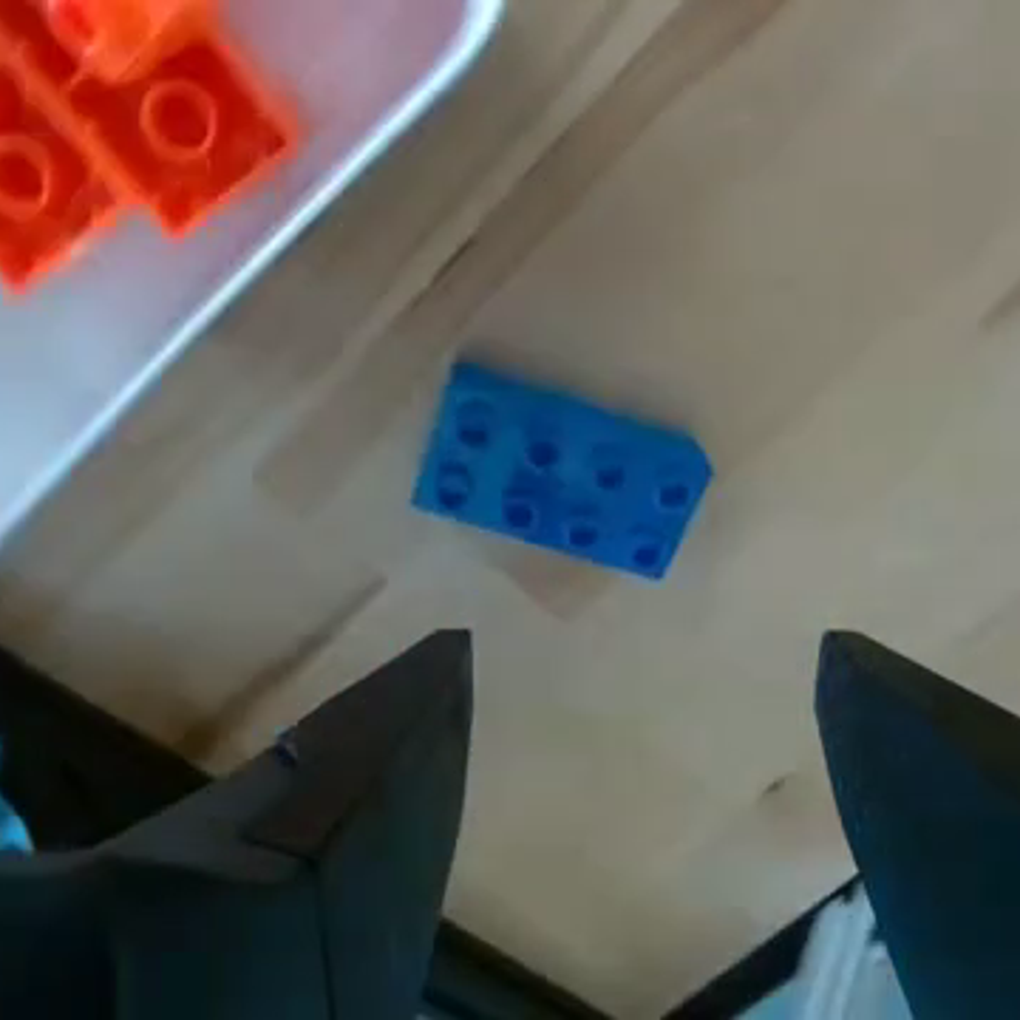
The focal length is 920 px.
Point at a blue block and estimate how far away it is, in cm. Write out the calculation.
Location: (562, 471)
Edge pixels: (432, 430), (693, 516)
Apparent span = sqrt((693 - 432)^2 + (516 - 430)^2) = 275 px
Physical span ≈ 6.4 cm
Distance from the camera = focal length * physical span / apparent span = 920 * 6.4 / 275 = 21.4 cm
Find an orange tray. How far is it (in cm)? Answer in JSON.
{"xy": [89, 341], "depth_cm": 20.3}
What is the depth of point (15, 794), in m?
0.213
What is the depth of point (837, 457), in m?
0.235
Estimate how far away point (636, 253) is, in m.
0.209
